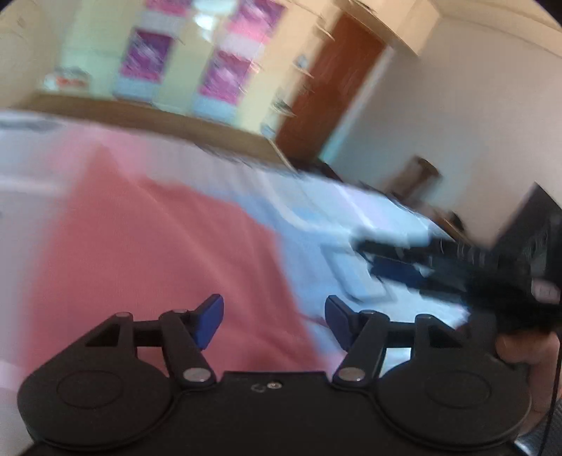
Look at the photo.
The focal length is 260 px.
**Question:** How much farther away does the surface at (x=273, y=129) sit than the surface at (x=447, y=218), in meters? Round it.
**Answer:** Roughly 1.0 meters

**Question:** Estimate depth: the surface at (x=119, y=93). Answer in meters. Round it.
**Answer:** Roughly 1.7 meters

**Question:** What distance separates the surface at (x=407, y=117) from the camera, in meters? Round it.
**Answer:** Roughly 2.4 meters

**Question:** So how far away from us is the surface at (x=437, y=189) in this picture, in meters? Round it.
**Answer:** Roughly 2.1 meters

